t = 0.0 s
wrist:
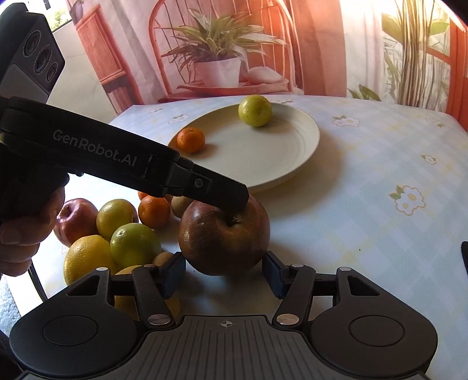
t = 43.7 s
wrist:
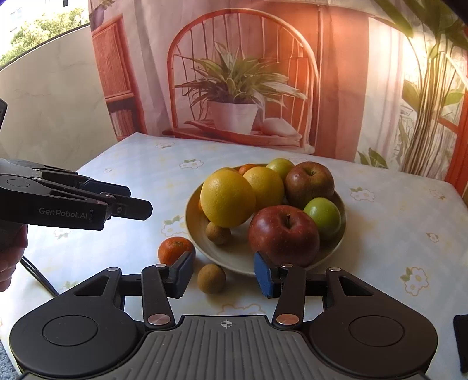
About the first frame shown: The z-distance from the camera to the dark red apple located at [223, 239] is 12 centimeters.
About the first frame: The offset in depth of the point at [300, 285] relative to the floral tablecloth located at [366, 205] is -10 centimeters.
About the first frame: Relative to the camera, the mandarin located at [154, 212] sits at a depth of 20 centimeters.
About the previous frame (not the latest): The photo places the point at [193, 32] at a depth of 43 centimeters.
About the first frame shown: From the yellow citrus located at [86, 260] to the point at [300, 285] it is 17 centimeters.
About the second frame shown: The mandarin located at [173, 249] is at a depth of 21 centimeters.
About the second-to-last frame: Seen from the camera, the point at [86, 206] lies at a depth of 21 centimeters.
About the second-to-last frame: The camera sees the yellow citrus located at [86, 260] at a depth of 16 centimeters.
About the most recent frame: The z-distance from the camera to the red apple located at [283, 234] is 17 centimeters.
